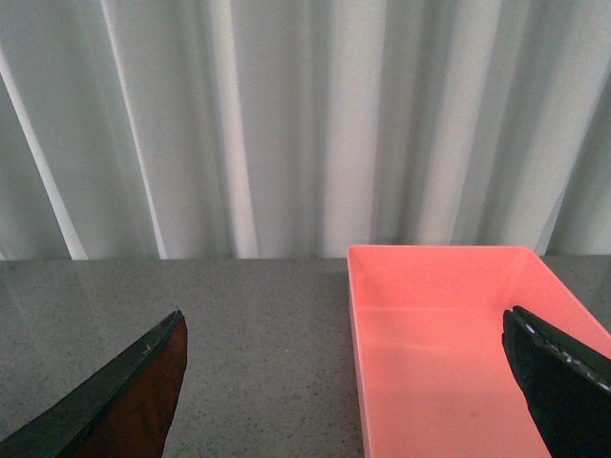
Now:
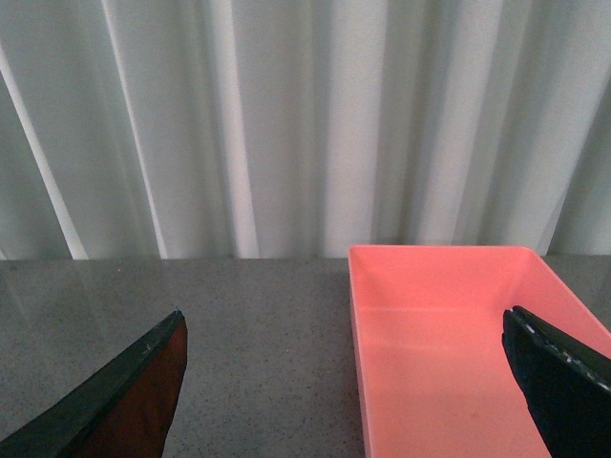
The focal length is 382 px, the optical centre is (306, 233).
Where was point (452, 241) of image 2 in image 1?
[450, 241]
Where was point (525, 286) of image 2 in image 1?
[524, 286]
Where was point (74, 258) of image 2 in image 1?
[74, 258]
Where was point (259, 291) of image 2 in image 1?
[258, 291]
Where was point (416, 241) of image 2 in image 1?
[415, 241]
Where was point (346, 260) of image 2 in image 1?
[345, 260]
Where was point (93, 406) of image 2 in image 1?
on the gripper
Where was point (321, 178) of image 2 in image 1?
[320, 179]
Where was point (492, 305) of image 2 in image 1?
[491, 305]
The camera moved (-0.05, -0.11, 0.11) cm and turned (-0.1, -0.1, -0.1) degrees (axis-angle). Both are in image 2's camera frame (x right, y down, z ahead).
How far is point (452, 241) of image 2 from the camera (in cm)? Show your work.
Match in image 1: (450, 241)
Lens distortion: small
Corrected for the turn = (450, 241) rotated by (0.1, 0.1, 0.1) degrees = (451, 241)
Parallax in x = 451 - 452 = -1 px, too small to triangulate
Estimated depth ≈ 64.2 cm
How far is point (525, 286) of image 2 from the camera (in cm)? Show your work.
Match in image 1: (524, 286)
Lens distortion: small
Corrected for the turn = (524, 286) rotated by (0.1, 0.1, 0.1) degrees = (525, 286)
Parallax in x = 525 - 525 = 0 px, too small to triangulate
Estimated depth ≈ 49.0 cm
